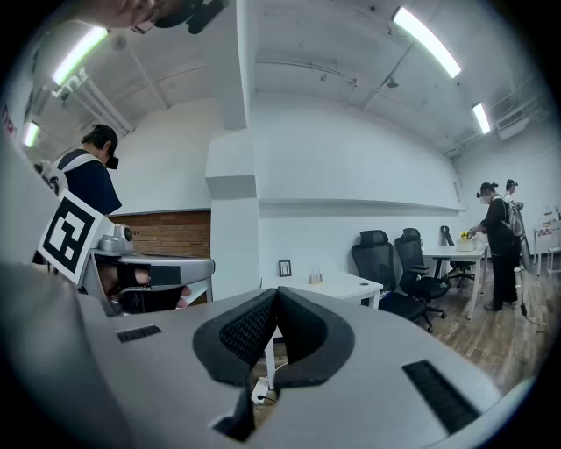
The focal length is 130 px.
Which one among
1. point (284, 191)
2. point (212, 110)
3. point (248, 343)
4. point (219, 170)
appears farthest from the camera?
point (212, 110)

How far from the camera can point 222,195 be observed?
3.603 feet

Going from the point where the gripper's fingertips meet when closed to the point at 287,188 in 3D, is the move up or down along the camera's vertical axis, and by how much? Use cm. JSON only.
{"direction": "up", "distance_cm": 36.5}

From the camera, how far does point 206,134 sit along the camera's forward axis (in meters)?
1.247

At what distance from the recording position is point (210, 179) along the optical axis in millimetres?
984

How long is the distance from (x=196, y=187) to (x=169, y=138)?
2.990ft

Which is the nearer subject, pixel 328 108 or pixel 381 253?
pixel 381 253

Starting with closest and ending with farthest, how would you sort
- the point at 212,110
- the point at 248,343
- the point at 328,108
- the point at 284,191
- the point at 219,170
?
the point at 248,343 < the point at 219,170 < the point at 284,191 < the point at 212,110 < the point at 328,108

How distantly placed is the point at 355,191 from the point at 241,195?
1.154 meters

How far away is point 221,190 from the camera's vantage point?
106.5cm

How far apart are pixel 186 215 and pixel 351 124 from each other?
2.381 metres

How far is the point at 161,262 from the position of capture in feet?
0.337

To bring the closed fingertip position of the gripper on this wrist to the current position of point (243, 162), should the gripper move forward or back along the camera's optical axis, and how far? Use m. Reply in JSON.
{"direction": "forward", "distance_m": 0.911}

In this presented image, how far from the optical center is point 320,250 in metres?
1.314

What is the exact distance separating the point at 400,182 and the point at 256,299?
2.197 m

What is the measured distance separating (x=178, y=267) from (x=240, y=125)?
1.371 meters

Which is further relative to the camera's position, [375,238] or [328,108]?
[328,108]

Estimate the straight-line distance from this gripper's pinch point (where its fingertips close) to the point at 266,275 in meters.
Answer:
1.207

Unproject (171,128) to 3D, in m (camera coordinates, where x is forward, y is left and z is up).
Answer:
(1.230, 1.424, 1.241)

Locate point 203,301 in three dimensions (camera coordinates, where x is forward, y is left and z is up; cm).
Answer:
(106.5, 72.8, -75.5)

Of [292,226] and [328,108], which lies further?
[328,108]

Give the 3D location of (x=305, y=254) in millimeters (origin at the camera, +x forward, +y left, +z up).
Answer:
(1291, -258, -321)

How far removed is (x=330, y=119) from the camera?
1.442m

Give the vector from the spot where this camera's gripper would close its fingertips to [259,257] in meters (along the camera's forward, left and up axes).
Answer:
(0.955, 0.162, -0.232)

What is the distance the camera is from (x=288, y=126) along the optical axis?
1339 mm

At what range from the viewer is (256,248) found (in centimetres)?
107.0

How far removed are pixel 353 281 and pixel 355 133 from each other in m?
1.794
